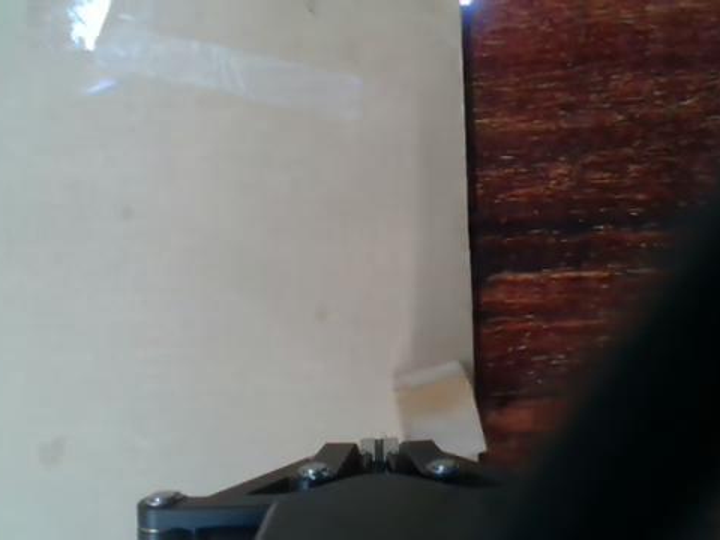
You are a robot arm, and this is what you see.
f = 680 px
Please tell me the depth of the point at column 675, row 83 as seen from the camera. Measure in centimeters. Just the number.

28.8

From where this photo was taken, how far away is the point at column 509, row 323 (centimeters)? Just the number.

29.8

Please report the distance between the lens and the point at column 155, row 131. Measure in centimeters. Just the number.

29.7

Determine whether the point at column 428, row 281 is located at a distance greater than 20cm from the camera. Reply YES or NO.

YES

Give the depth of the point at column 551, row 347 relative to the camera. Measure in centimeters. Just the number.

29.7

